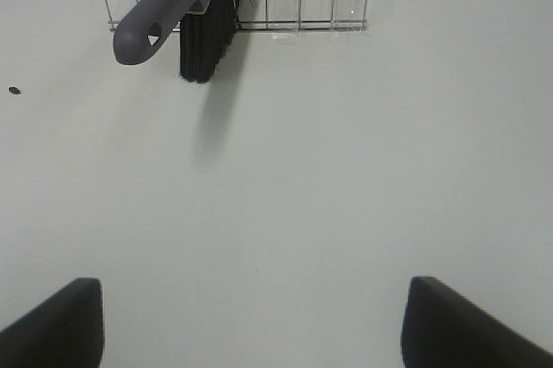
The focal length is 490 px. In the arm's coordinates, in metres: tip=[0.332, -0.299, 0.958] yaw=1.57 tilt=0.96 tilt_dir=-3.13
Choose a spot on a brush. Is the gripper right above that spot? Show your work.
Brush: pixel (175, 9)
Going straight down, the gripper lands: below the picture
Offset right in the picture ≈ -0.059 m
Offset up in the picture ≈ 0.293 m
Picture right, in the arm's axes = (cos(yaw), sin(yaw)) = (cos(1.57), sin(1.57)) = (0.001, 1.000)
Picture up, in the arm's axes = (-sin(yaw), cos(yaw)) = (-1.000, 0.001)
Move = offset right · picture right + offset up · picture up = -0.059 · (0.001, 1.000) + 0.293 · (-1.000, 0.001) = (-0.293, -0.059) m
New position = tip + move = (0.332, -0.299) + (-0.293, -0.059) = (0.039, -0.358) m
Length of the move = √((-0.293)² + (-0.059)²) = 0.299 m
Lined up (within 0.02 m)? 0.299 ≥ 0.02, so no
